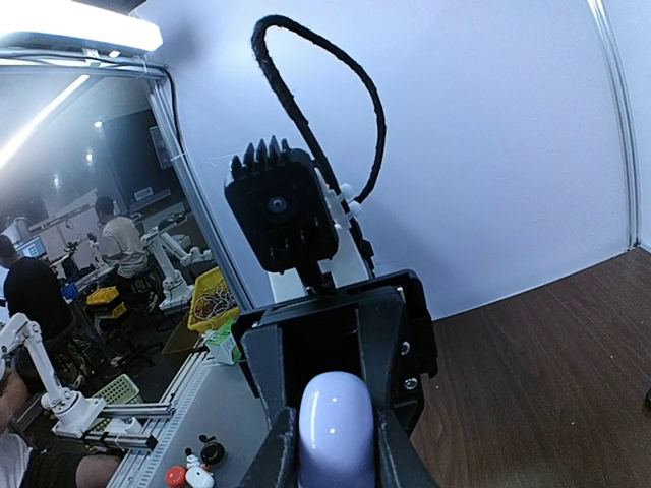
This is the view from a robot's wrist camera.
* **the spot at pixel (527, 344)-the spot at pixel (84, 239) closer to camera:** the spot at pixel (527, 344)
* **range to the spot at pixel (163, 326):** 333.7 cm
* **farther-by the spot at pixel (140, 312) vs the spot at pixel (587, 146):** 244.3 cm
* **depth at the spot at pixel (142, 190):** 77.6 cm
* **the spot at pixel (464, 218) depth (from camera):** 70.2 cm
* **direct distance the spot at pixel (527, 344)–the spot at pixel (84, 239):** 401.3 cm
